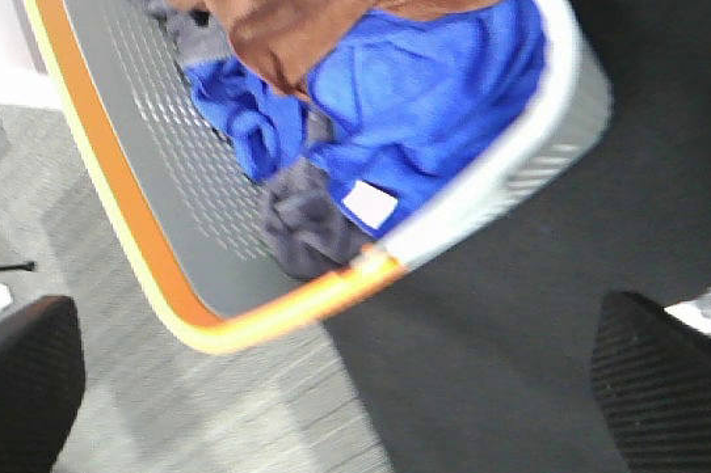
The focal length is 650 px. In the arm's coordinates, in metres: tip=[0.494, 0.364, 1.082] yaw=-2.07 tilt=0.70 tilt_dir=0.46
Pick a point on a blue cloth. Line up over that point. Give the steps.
Blue cloth: at (433, 96)
Going straight down, the gripper lands at: (640, 232)
Error right in the image ≈ -0.104 m
Error up in the image ≈ 0.082 m
Image right, in the arm's axes = (cos(yaw), sin(yaw)) = (cos(-2.07), sin(-2.07)) = (-0.479, -0.878)
Image up, in the arm's axes = (-sin(yaw), cos(yaw)) = (0.878, -0.479)
Move = error right * image right + error up * image up = -0.104 * (-0.479, -0.878) + 0.082 * (0.878, -0.479) = (0.122, 0.052) m
Target = tip + move = (0.494, 0.364) + (0.122, 0.052) = (0.616, 0.416) m
Length of the move = sqrt(0.122^2 + 0.052^2) = 0.133 m
Lined up before the move (within 0.02 m)? 0.133 >= 0.02, so no
